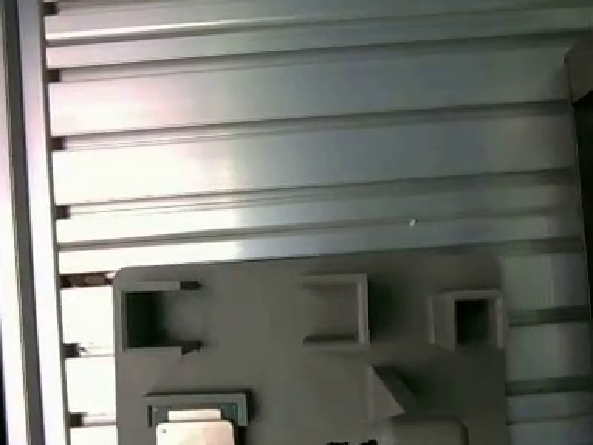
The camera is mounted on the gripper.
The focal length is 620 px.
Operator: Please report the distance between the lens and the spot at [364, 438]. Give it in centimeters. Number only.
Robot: 33.1
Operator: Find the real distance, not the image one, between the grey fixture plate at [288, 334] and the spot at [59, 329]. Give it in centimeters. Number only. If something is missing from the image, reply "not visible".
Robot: 13.3
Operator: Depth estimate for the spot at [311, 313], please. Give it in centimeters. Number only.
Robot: 33.9
